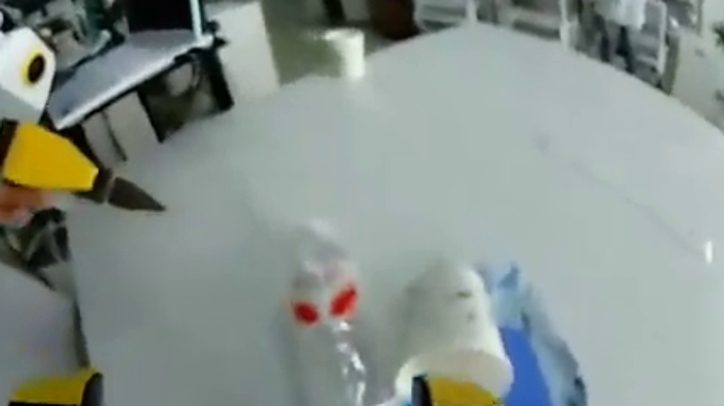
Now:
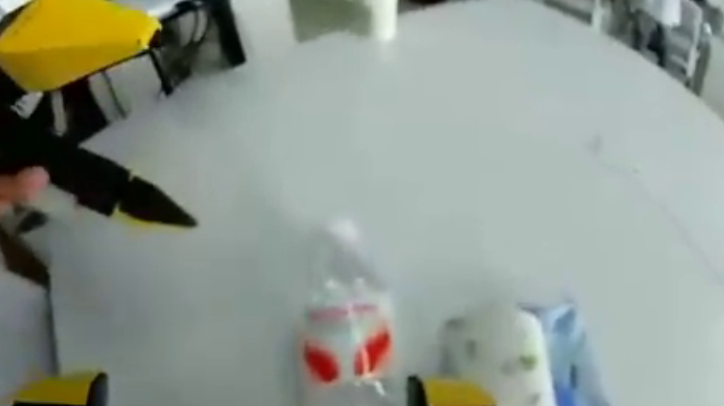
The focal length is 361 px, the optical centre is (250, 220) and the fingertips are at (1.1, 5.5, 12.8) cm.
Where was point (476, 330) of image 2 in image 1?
[425, 279]
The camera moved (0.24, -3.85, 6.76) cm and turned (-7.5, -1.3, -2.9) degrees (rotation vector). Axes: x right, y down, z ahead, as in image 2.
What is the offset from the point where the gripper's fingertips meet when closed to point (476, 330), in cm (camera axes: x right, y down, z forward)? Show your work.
Same point in image 1: (425, 279)
Lens distortion: too large to triangulate
Depth ~ 15.3 cm
Right of the camera ~ 11.6 cm
Down from the camera ~ 5.6 cm
From the fingertips = (right, down, depth) - fingertips = (11.6, 5.6, 15.3) - (1.1, 5.5, 12.8) = (10.5, 0.1, 2.5) cm
Is that point where the fingertips would close? no
